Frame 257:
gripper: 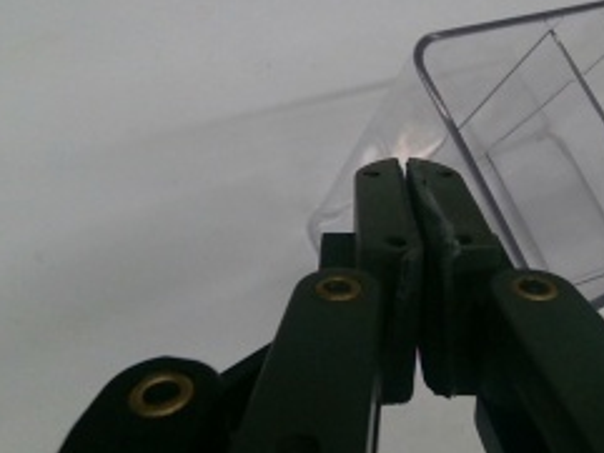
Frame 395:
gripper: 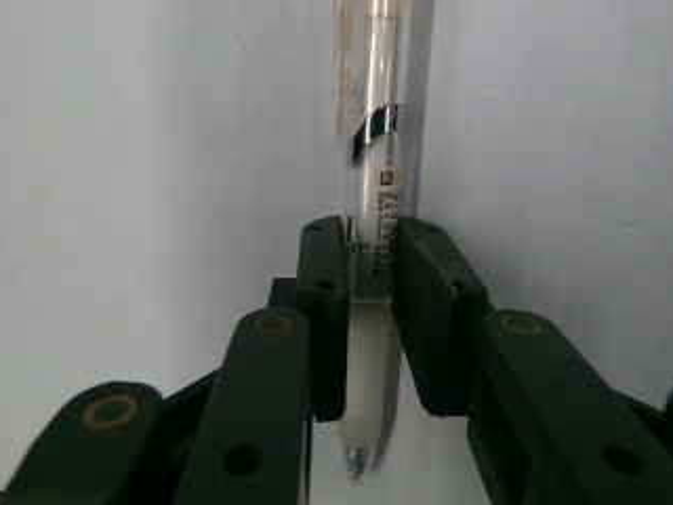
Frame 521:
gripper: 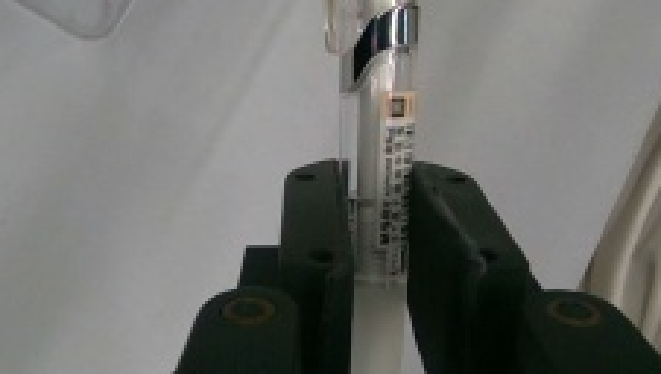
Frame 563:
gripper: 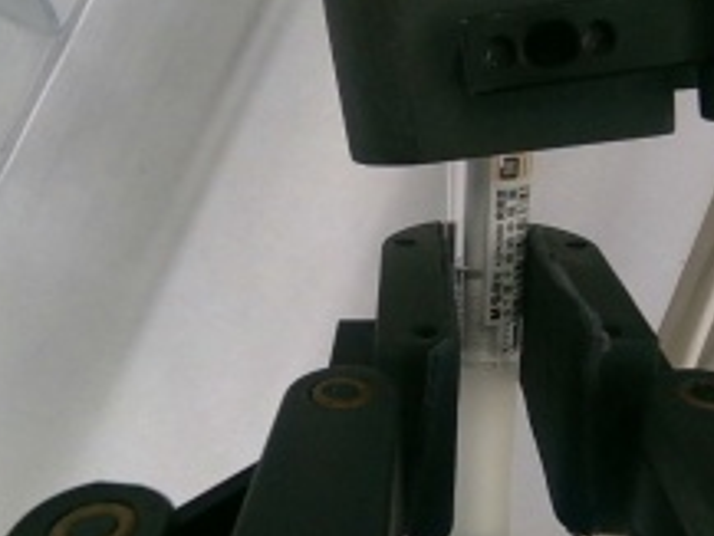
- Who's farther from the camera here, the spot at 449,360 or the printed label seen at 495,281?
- I think the printed label seen at 495,281.
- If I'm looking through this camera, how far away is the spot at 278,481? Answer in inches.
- Around 2.5in.
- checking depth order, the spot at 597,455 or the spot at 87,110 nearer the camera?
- The spot at 597,455 is closest.
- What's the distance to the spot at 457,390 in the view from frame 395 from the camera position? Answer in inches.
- About 3.1in from the camera.
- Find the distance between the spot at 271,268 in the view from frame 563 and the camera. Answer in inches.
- Close to 7.7in.
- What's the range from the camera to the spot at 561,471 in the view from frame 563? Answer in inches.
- Close to 3.3in.
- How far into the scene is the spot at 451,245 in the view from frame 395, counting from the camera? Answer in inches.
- The spot at 451,245 in the view from frame 395 sits about 3.4in away.
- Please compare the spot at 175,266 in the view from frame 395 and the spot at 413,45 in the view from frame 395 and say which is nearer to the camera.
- The spot at 413,45 in the view from frame 395 is in front.
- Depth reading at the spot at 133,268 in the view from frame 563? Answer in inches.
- Looks like 7.4in.
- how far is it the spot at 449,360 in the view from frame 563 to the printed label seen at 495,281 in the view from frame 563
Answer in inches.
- Straight line: 1.0in.
